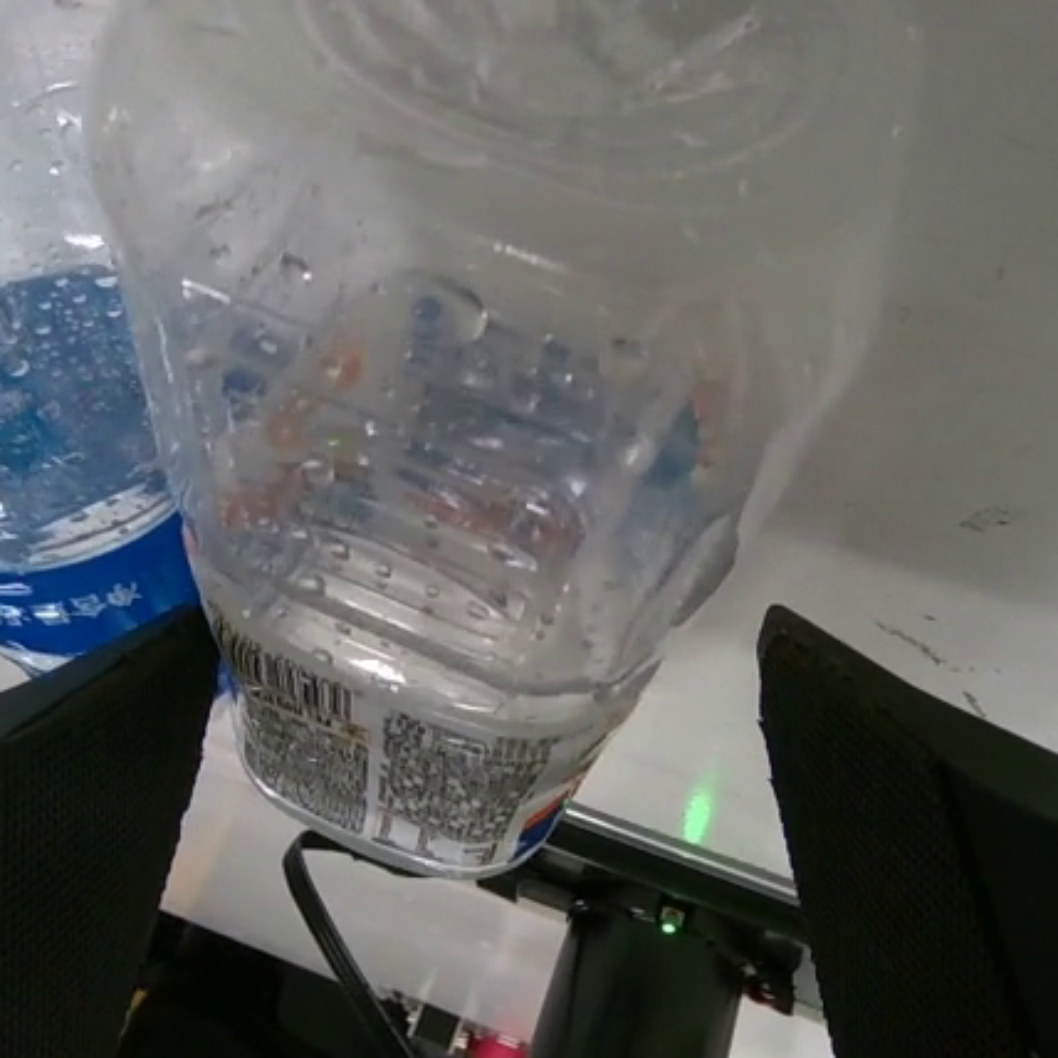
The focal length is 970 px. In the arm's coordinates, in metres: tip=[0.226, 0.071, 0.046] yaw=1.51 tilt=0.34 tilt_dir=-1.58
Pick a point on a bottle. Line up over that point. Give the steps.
Bottle: pixel (495, 206)
Going straight down, the gripper lands at: (486, 624)
Offset right in the image ≈ -0.007 m
Offset up in the image ≈ 0.056 m
Image right, in the arm's axes = (cos(yaw), sin(yaw)) = (cos(1.51), sin(1.51)) = (0.061, 0.998)
Image up, in the arm's axes = (-sin(yaw), cos(yaw)) = (-0.998, 0.061)
Move = offset right × image right + offset up × image up = -0.007 × (0.061, 0.998) + 0.056 × (-0.998, 0.061) = (-0.056, -0.004) m
Goal = tip + move = (0.226, 0.071) + (-0.056, -0.004) = (0.170, 0.067) m
Length of the move = √((-0.056)² + (-0.004)²) = 0.056 m
Lined up before the move (within 0.02 m)? 0.056 ≥ 0.02, so no
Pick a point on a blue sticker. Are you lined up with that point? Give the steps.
Blue sticker: pixel (63, 611)
Going straight down, the gripper lands at: (486, 624)
Offset right in the image ≈ -0.058 m
Offset up in the image ≈ 0.005 m
Image right, in the arm's axes = (cos(yaw), sin(yaw)) = (cos(1.51), sin(1.51)) = (0.061, 0.998)
Image up, in the arm's axes = (-sin(yaw), cos(yaw)) = (-0.998, 0.061)
Move = offset right × image right + offset up × image up = -0.058 × (0.061, 0.998) + 0.005 × (-0.998, 0.061) = (-0.009, -0.058) m
Goal = tip + move = (0.226, 0.071) + (-0.009, -0.058) = (0.217, 0.013) m
Length of the move = √((-0.009)² + (-0.058)²) = 0.059 m
Lined up (within 0.02 m)? 0.059 ≥ 0.02, so no
